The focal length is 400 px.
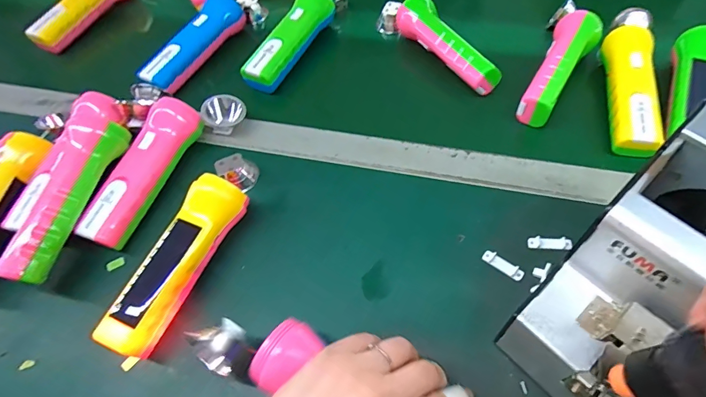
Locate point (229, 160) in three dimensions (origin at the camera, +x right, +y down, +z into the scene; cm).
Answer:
(-12.2, -3.8, 41.4)

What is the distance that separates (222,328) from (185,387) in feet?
0.264

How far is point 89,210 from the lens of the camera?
386 mm

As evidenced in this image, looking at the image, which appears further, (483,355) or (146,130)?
(146,130)

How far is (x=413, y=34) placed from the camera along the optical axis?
19.23 inches

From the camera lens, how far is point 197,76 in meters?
0.515

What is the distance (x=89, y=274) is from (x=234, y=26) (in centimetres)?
33.4

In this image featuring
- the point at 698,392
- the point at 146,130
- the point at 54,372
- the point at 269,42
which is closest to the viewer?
the point at 698,392

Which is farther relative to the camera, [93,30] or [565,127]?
[93,30]

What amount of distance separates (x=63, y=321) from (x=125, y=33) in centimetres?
45.3

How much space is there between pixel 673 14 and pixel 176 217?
29.84 inches

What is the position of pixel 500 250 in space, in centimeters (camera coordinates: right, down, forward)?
(13.4, 4.7, 35.2)

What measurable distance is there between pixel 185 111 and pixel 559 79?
388mm

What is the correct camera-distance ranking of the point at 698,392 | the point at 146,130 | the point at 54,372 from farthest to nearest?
the point at 146,130 > the point at 54,372 > the point at 698,392

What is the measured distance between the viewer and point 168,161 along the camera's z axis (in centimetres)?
42.3

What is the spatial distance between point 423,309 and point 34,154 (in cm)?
40.4

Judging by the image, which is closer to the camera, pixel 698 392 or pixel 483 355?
pixel 698 392

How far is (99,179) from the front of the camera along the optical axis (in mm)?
396

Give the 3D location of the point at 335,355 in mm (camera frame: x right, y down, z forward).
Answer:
(-10, 99, 255)

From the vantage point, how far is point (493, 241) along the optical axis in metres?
0.359

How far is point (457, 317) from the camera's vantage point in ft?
1.091

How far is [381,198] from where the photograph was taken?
39.3cm

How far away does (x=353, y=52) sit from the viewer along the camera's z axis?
716 millimetres
